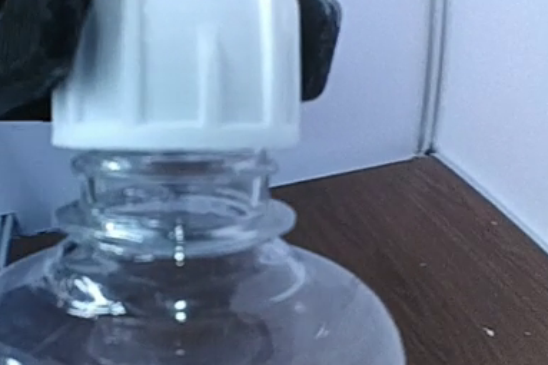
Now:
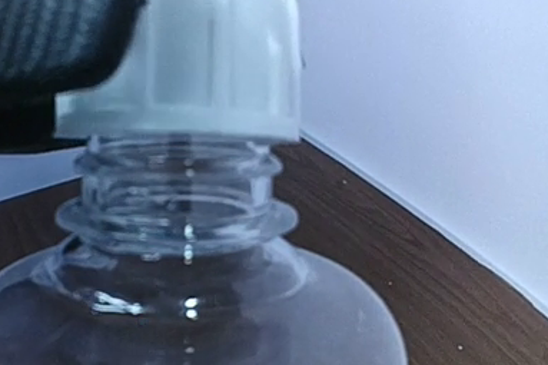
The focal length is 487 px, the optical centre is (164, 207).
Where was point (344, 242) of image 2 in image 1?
[486, 285]
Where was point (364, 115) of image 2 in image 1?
[517, 153]
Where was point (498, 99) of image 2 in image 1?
out of view
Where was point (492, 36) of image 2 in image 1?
out of view
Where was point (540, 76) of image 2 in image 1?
out of view
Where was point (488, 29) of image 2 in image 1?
out of view
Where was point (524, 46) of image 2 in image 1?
out of view
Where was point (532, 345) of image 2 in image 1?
out of view
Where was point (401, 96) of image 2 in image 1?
out of view
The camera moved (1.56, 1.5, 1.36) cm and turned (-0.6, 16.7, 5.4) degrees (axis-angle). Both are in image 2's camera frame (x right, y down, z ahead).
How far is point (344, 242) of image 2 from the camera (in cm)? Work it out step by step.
Match in image 1: (486, 285)
Lens distortion: too large to triangulate
Depth ≈ 55.8 cm
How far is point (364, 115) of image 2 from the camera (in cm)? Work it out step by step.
Match in image 1: (517, 153)
Lens distortion: too large to triangulate
Depth ≈ 67.0 cm
